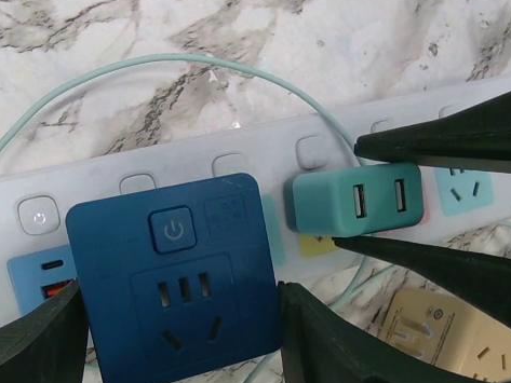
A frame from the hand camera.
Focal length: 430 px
1. Where the socket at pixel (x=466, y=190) is the reference, is the blue adapter plug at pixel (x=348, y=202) right or left of it in the photo?
[A] right
[B] left
B
2. Is the blue adapter plug less than 4.2 centimetres wide?
[A] Yes
[B] No
A
